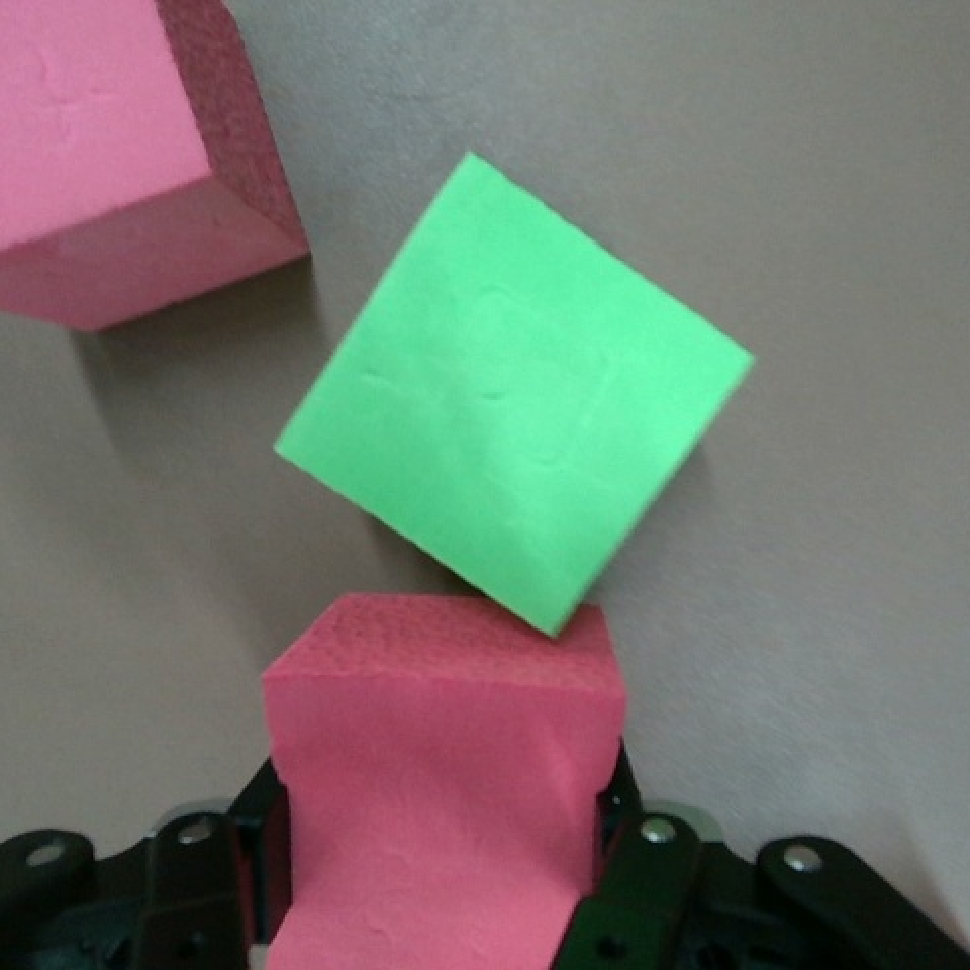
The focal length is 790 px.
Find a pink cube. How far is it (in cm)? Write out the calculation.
Position in the image: (447, 738)
Edge pixels: (285, 782), (607, 782)
Span in the image = 607 - 285 = 322 px
Physical span ≈ 5.2 cm
Distance from the camera = focal length · physical span / span in the image = 790 · 5.2 / 322 = 12.8 cm
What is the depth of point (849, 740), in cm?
20.2
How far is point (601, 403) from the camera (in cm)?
13.4
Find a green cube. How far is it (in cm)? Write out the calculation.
Position in the image: (516, 395)
Edge pixels: (369, 298), (651, 502)
Span in the image = √((651 - 369)² + (502 - 298)²) = 348 px
Physical span ≈ 6.0 cm
Distance from the camera = focal length · physical span / span in the image = 790 · 6.0 / 348 = 13.6 cm
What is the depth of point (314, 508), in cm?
19.9
